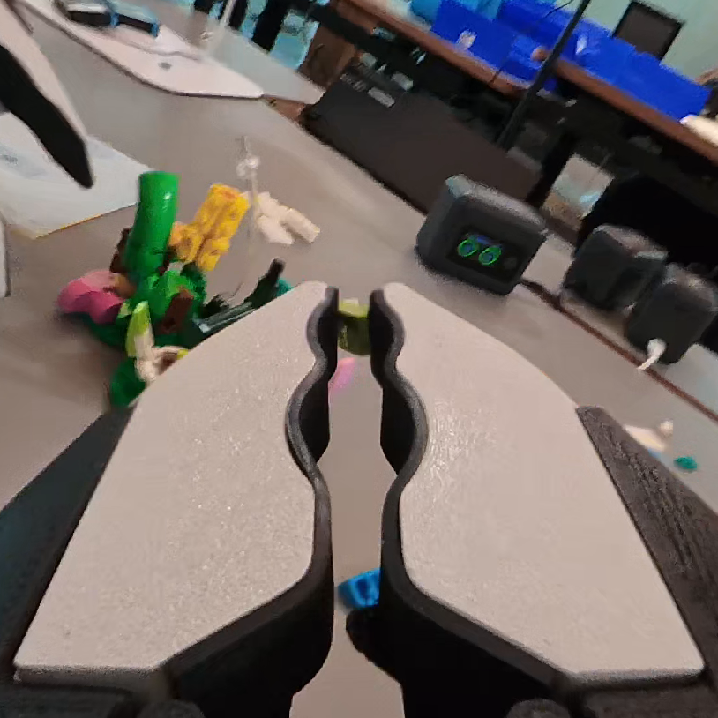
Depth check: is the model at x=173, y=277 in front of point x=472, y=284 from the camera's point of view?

yes

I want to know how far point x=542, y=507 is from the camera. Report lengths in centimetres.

About 8.1 cm from the camera.

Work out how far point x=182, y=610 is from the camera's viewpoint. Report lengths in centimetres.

It's 7.0 cm away.

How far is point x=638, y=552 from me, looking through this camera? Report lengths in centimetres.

Its depth is about 7.6 cm.

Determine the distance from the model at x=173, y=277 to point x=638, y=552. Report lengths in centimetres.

Straight line: 21.7 cm.

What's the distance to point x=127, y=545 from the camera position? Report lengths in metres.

Its depth is about 0.076 m.

